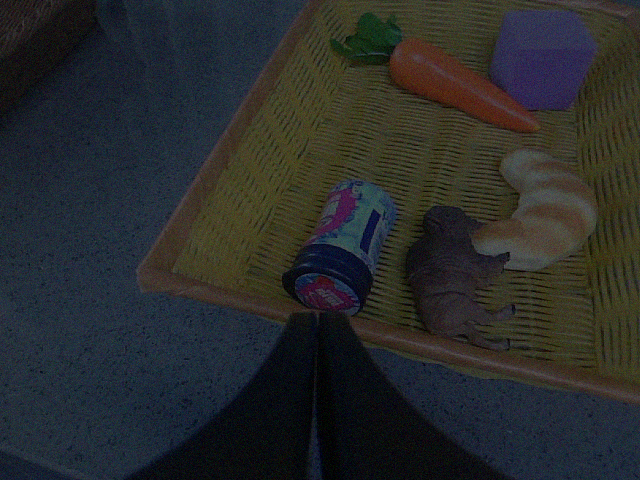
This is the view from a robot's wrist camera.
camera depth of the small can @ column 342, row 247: 27.7 centimeters
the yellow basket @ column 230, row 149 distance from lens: 30.8 centimeters
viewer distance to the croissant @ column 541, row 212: 31.4 centimeters
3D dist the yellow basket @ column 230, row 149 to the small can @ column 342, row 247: 9.6 centimeters
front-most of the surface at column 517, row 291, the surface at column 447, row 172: The surface at column 517, row 291
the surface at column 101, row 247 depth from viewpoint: 35.1 centimeters
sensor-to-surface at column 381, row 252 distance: 33.6 centimeters
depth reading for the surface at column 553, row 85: 41.7 centimeters
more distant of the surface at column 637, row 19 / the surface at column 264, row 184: The surface at column 637, row 19
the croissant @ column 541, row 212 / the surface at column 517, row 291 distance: 5.2 centimeters
